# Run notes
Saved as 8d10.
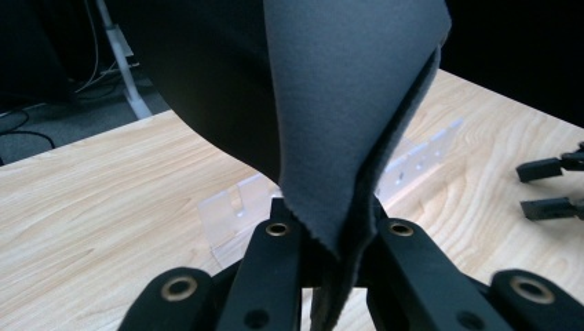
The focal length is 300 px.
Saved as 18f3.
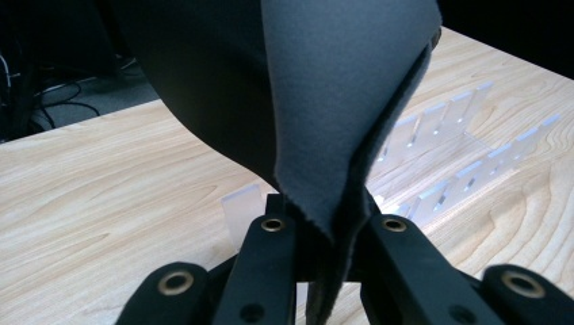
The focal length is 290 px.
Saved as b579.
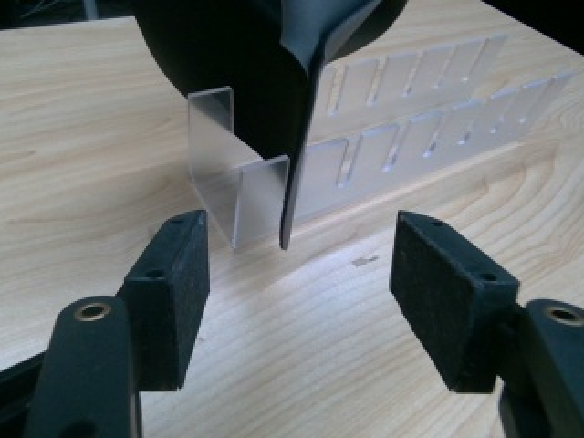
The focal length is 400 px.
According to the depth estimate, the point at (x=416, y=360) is 239 mm from the camera.
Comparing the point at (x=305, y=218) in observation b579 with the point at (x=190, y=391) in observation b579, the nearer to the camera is the point at (x=190, y=391) in observation b579.
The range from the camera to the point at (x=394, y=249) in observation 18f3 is 67 mm.
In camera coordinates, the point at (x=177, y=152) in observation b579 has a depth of 300 mm.
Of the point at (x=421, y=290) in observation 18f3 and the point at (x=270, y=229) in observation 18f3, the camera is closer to the point at (x=421, y=290) in observation 18f3.
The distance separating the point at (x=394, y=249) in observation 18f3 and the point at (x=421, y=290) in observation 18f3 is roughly 13 mm.
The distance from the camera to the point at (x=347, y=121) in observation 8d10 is 68 mm.
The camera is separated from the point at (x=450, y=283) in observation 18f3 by 56 mm.
